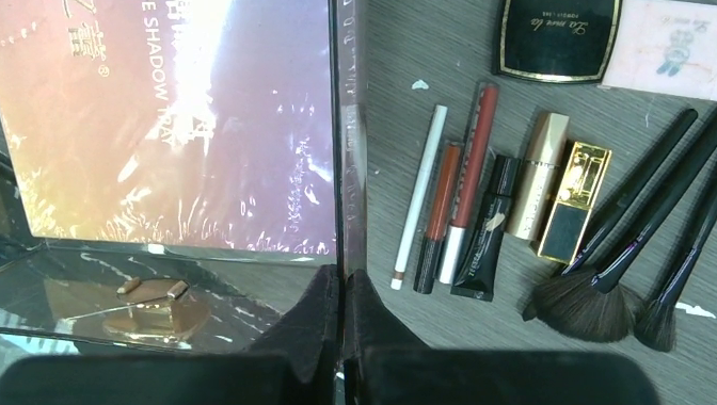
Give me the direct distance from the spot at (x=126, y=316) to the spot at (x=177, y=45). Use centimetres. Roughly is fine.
about 11 centimetres
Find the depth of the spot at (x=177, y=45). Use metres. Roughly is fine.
about 0.16 metres
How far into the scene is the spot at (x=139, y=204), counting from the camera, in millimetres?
about 184 millimetres
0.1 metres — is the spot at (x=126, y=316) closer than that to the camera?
no
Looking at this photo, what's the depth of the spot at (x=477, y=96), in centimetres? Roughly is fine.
about 30 centimetres
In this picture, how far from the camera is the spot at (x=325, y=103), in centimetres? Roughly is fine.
about 16 centimetres
